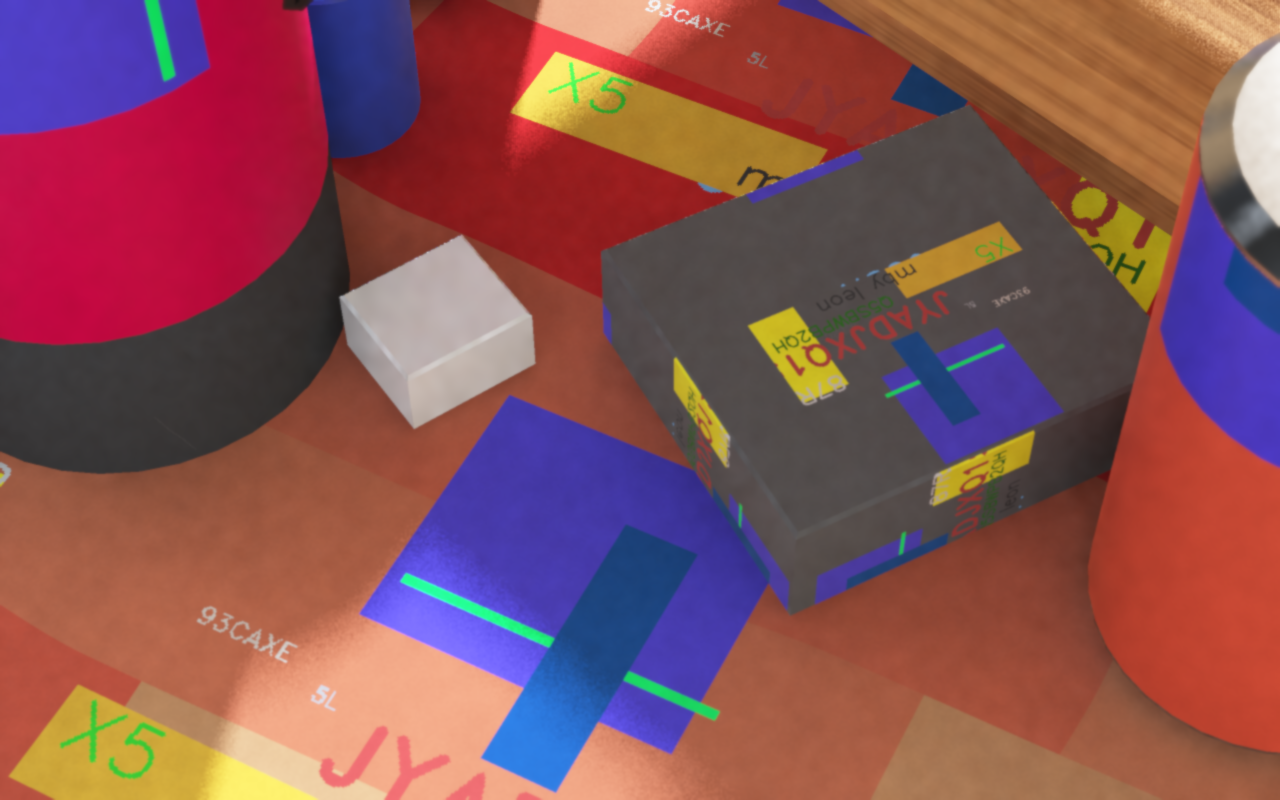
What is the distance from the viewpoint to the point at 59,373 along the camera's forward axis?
428mm

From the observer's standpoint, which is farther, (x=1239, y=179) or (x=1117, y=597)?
(x=1117, y=597)

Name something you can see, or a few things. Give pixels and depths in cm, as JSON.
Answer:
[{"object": "block", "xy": [438, 330], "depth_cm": 45.2}]

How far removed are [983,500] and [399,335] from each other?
0.378 feet

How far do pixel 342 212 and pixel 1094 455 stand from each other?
16.4 centimetres

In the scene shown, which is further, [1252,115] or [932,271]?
[932,271]

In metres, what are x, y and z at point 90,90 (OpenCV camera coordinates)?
(-0.088, -0.049, 0.374)

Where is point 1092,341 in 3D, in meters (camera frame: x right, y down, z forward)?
(0.084, -0.011, 0.436)

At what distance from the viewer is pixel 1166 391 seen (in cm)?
36.7

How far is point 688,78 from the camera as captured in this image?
1.693 feet

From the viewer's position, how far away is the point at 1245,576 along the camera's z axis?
373 millimetres

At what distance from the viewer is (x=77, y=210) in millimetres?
394

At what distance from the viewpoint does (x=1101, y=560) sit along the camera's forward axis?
1.366 feet

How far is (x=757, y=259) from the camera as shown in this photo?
1.473ft

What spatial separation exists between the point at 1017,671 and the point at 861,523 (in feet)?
0.131

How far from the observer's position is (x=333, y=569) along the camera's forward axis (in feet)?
1.439

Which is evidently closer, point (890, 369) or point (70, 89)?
point (70, 89)

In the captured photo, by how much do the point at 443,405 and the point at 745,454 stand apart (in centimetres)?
6.9
